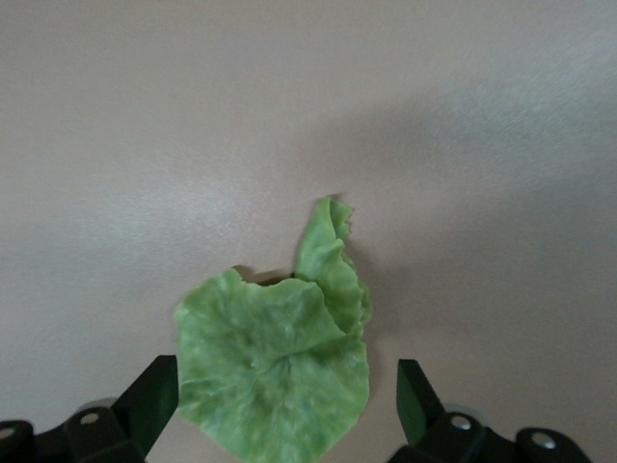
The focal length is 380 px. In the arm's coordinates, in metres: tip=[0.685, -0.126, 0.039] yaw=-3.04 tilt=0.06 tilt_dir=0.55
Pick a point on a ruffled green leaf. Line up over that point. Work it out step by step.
Ruffled green leaf: pixel (281, 358)
Where the gripper would land: (293, 354)
Error right in the image ≈ -0.007 m
Error up in the image ≈ -0.005 m
Image right, in the arm's axes = (cos(yaw), sin(yaw)) = (cos(-3.04), sin(-3.04)) = (-0.995, -0.101)
Image up, in the arm's axes = (-sin(yaw), cos(yaw)) = (0.101, -0.995)
Move = error right × image right + error up × image up = -0.007 × (-0.995, -0.101) + (-0.005) × (0.101, -0.995) = (0.006, 0.006) m
New position = tip + move = (0.685, -0.126) + (0.006, 0.006) = (0.691, -0.120) m
Distance to move = √(0.006² + 0.006²) = 0.008 m
Lined up to begin with (within 0.02 m)? 0.008 < 0.02, so yes
